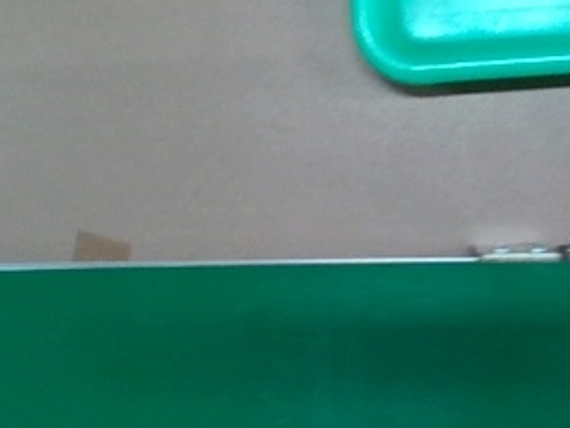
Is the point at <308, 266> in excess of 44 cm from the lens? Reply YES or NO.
NO
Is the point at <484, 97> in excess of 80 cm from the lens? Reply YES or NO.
NO
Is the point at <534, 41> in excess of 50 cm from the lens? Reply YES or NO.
NO
